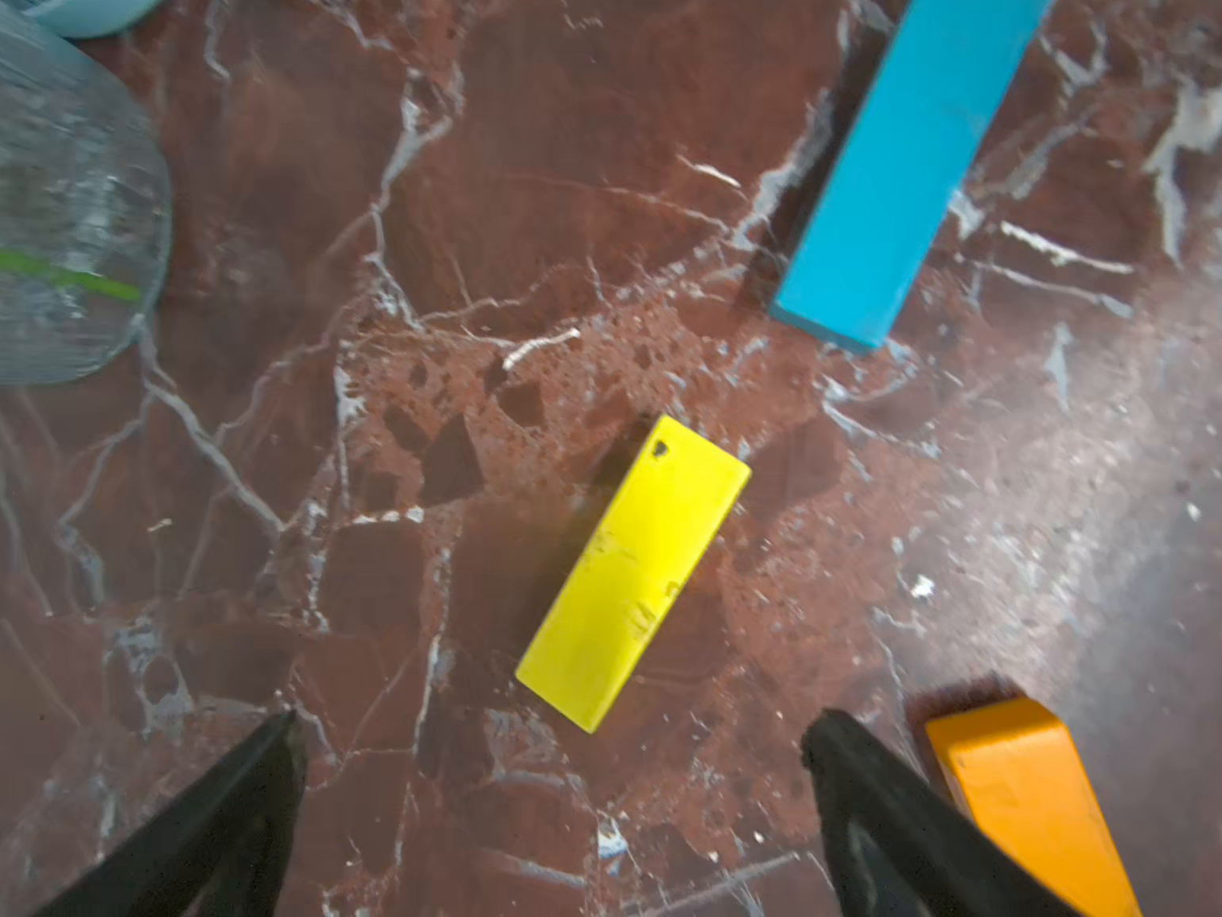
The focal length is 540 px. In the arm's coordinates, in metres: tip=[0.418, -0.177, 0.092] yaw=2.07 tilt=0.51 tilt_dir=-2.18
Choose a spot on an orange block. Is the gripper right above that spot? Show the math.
Orange block: pixel (1019, 806)
Going straight down, the gripper lands at: (611, 612)
Gap right in the image ≈ 0.106 m
Gap up in the image ≈ -0.040 m
Image right, in the arm's axes = (cos(yaw), sin(yaw)) = (cos(2.07), sin(2.07)) = (-0.479, 0.878)
Image up, in the arm's axes = (-sin(yaw), cos(yaw)) = (-0.878, -0.479)
Move = gap right * image right + gap up * image up = 0.106 * (-0.479, 0.878) + (-0.040) * (-0.878, -0.479) = (-0.016, 0.112) m
Goal = tip + move = (0.418, -0.177) + (-0.016, 0.112) = (0.402, -0.065) m
Length of the move = sqrt((-0.016)^2 + 0.112^2) = 0.113 m
Lined up (within 0.02 m)? 0.113 >= 0.02, so no
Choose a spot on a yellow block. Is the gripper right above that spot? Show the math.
Yellow block: pixel (636, 573)
Going straight down, the gripper lands at: (611, 612)
Gap right in the image ≈ 0.007 m
Gap up in the image ≈ 0.011 m
Image right, in the arm's axes = (cos(yaw), sin(yaw)) = (cos(2.07), sin(2.07)) = (-0.479, 0.878)
Image up, in the arm's axes = (-sin(yaw), cos(yaw)) = (-0.878, -0.479)
Move = gap right * image right + gap up * image up = 0.007 * (-0.479, 0.878) + 0.011 * (-0.878, -0.479) = (-0.013, 0.001) m
Goal = tip + move = (0.418, -0.177) + (-0.013, 0.001) = (0.405, -0.176) m
Length of the move = sqrt((-0.013)^2 + 0.001^2) = 0.013 m
Lined up (within 0.02 m)? 0.013 < 0.02, so yes
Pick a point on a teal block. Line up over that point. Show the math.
Teal block: pixel (904, 159)
Going straight down, the gripper lands at: (611, 612)
Gap right in the image ≈ 0.076 m
Gap up in the image ≈ 0.116 m
Image right, in the arm's axes = (cos(yaw), sin(yaw)) = (cos(2.07), sin(2.07)) = (-0.479, 0.878)
Image up, in the arm's axes = (-sin(yaw), cos(yaw)) = (-0.878, -0.479)
Move = gap right * image right + gap up * image up = 0.076 * (-0.479, 0.878) + 0.116 * (-0.878, -0.479) = (-0.138, 0.011) m
Goal = tip + move = (0.418, -0.177) + (-0.138, 0.011) = (0.280, -0.166) m
Length of the move = sqrt((-0.138)^2 + 0.011^2) = 0.138 m
Lined up already (within 0.02 m)? 0.138 >= 0.02, so no
